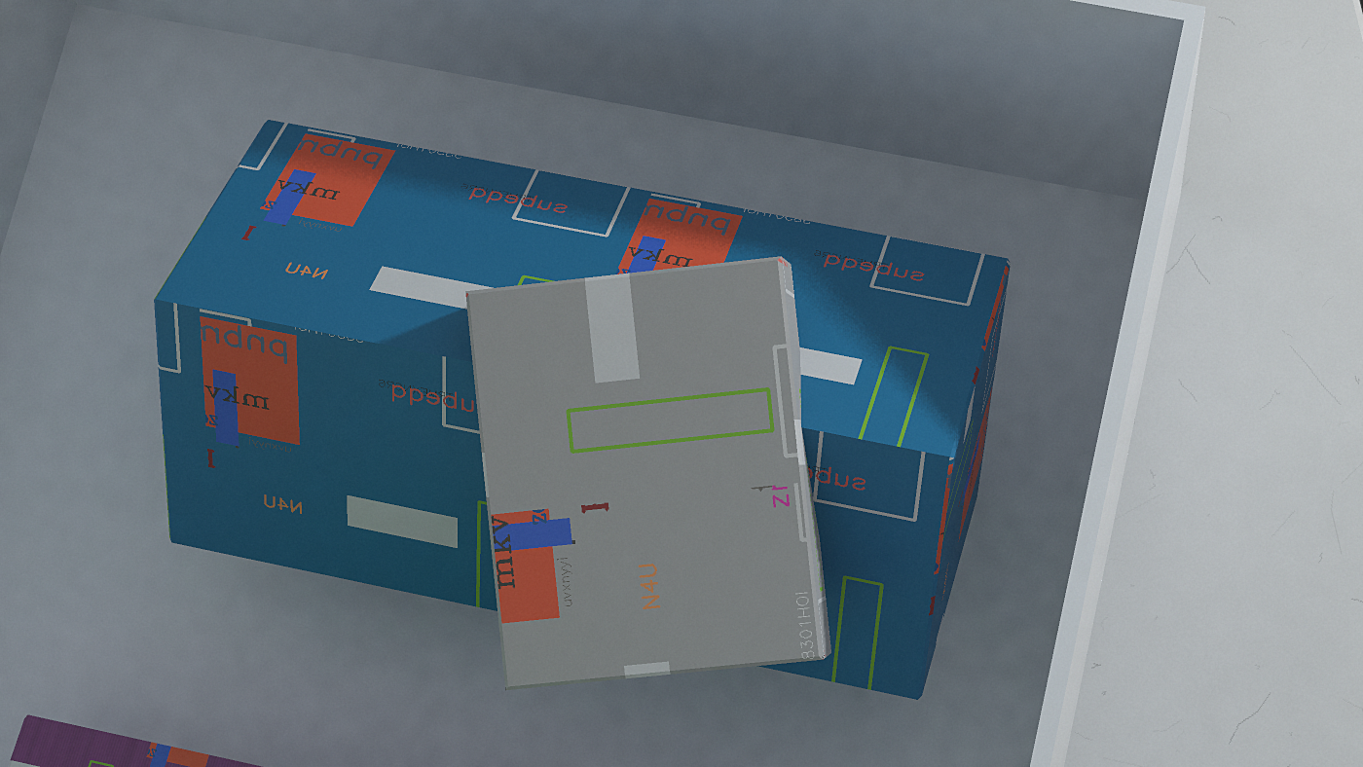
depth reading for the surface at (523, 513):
71.0 cm
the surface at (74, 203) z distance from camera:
85.7 cm
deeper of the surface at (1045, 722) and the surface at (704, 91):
the surface at (704, 91)
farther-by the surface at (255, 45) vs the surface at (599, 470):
15.6 cm
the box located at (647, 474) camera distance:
70.7 cm
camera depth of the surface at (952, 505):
73.2 cm
